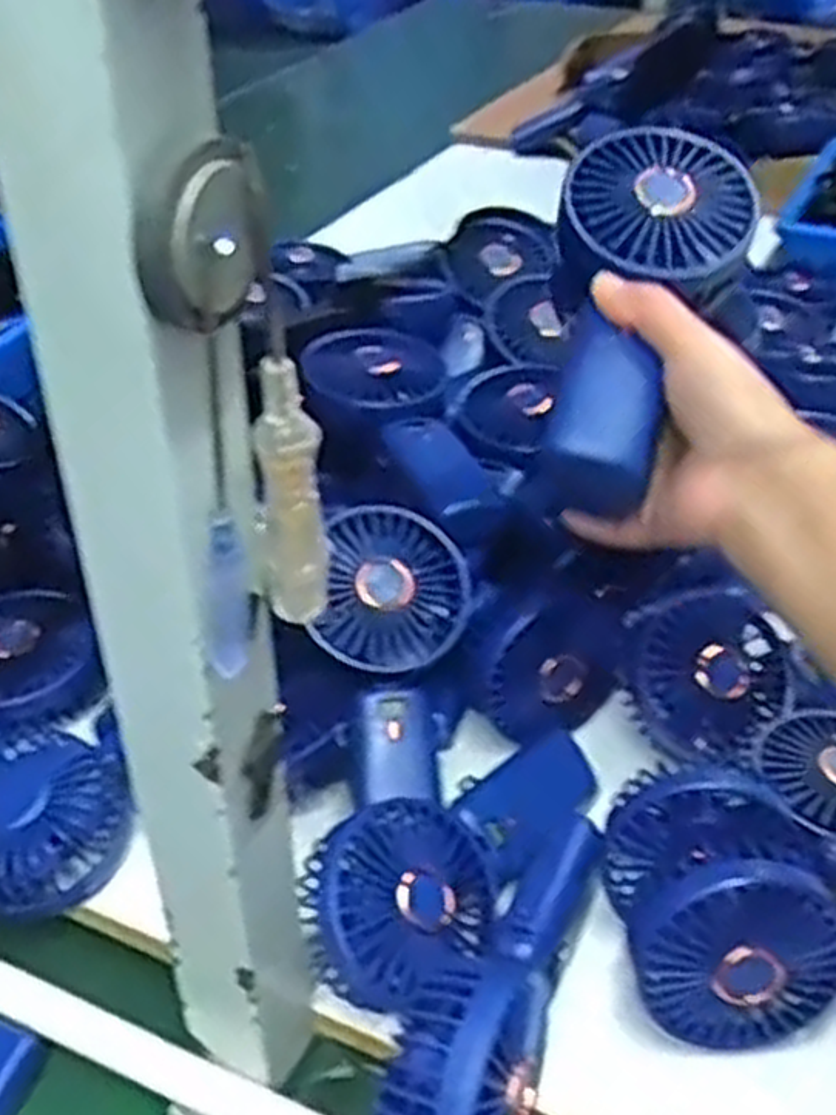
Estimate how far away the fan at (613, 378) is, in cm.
53.8
